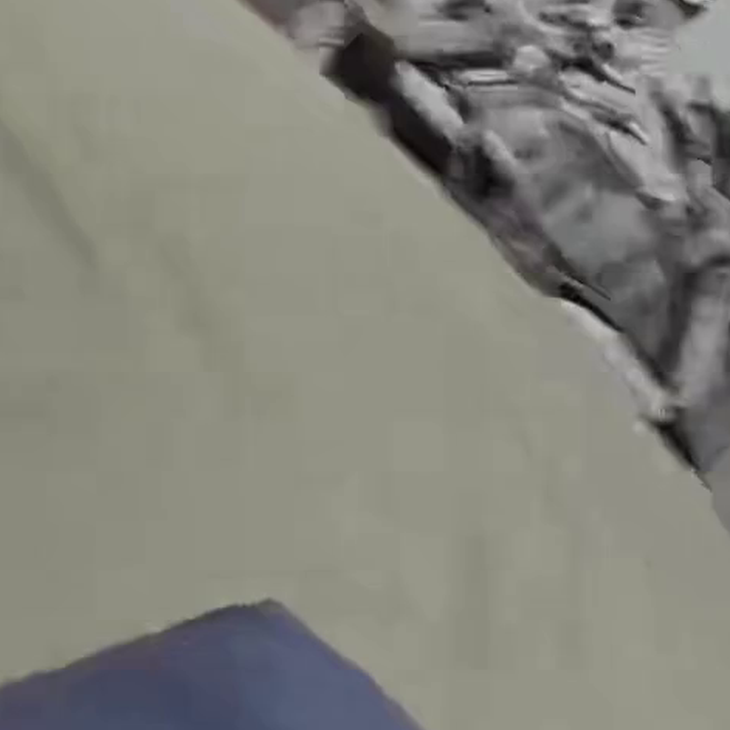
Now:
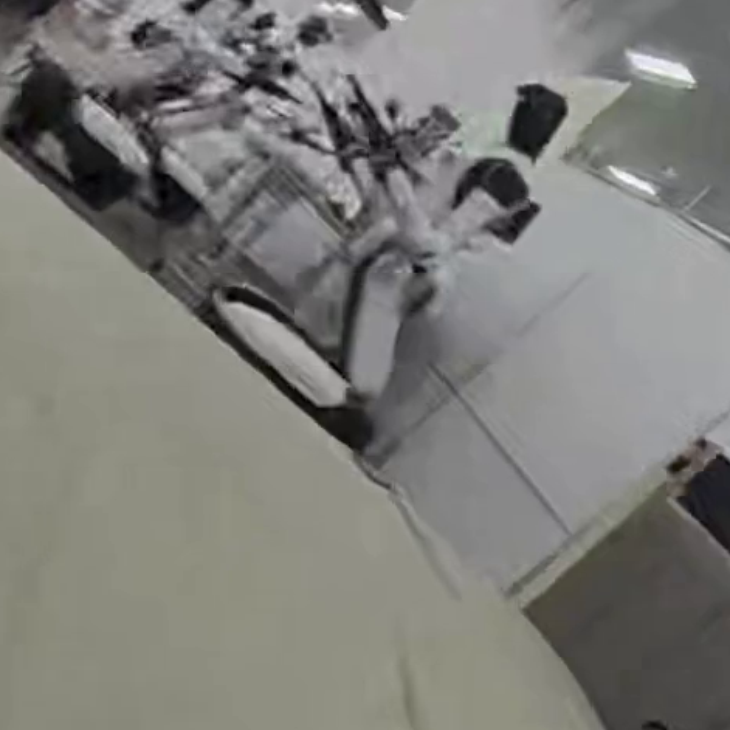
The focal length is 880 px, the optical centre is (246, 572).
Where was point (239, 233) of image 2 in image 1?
[552, 217]
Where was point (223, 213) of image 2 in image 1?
[536, 194]
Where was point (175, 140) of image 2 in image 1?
[488, 113]
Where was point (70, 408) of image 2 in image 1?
[537, 503]
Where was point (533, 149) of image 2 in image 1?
out of view
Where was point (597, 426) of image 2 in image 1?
out of view
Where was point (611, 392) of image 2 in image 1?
out of view
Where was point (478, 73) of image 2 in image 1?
out of view
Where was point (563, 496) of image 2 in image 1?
out of view
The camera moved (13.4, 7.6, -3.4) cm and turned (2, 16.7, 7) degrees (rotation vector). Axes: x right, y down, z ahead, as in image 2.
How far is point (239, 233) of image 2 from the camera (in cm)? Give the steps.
Match in image 1: (552, 217)
Lens distortion: too large to triangulate
Depth ~ 457.9 cm
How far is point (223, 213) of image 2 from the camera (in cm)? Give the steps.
Match in image 1: (536, 194)
Lens distortion: too large to triangulate
Depth ~ 470.5 cm
